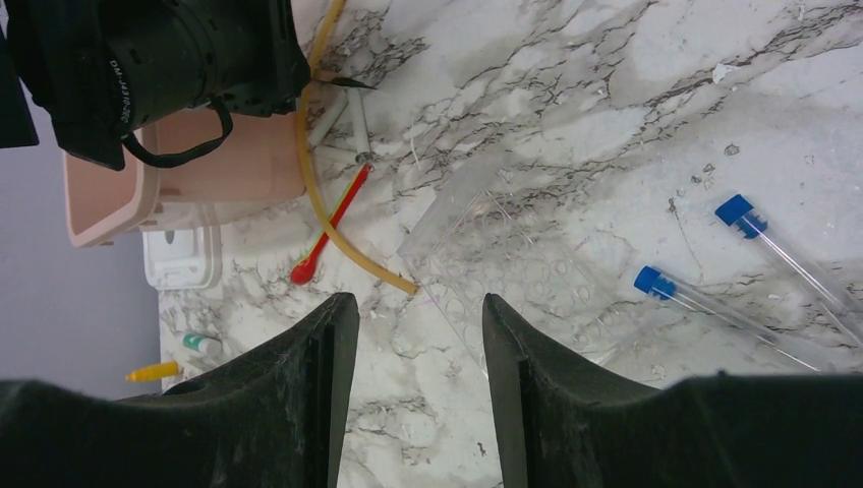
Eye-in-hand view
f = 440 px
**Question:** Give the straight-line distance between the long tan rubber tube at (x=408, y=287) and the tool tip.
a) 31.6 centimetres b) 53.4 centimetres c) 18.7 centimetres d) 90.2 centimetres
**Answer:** c) 18.7 centimetres

